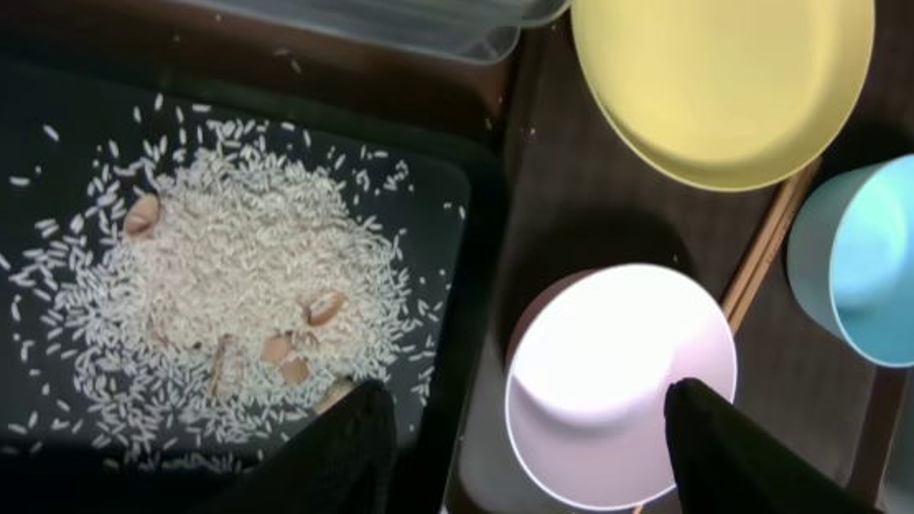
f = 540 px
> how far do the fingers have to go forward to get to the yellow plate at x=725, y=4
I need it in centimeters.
25.0 cm
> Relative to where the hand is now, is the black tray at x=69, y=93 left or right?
Left
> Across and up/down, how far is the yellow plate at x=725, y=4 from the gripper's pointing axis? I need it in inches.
Right 4.4 in, up 1.9 in
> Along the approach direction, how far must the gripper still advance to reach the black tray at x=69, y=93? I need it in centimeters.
14.5 cm
